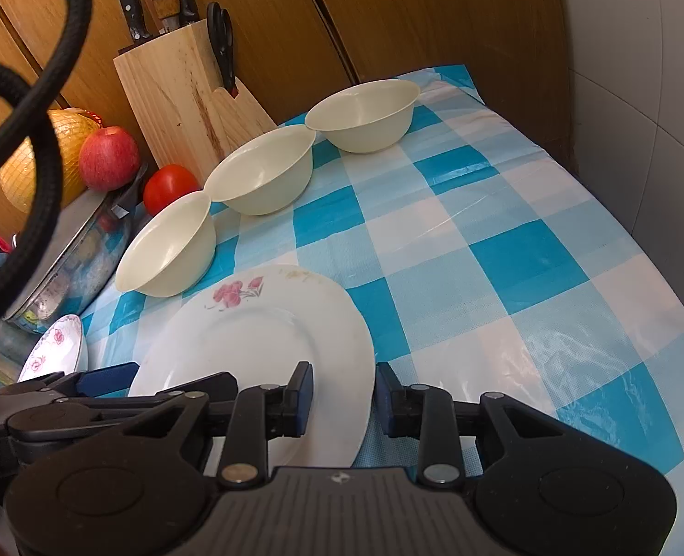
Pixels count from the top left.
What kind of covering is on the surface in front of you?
The surface is covered with a blue and white checkered tablecloth.
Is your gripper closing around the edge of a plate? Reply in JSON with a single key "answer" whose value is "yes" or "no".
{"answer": "yes"}
camera to the wooden knife block at x=185, y=96 distance pls
32.0 centimetres.
Estimate the camera's range to the spot at pixel x=573, y=353.
14.0 centimetres.
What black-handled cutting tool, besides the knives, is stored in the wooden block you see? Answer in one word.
Scissors
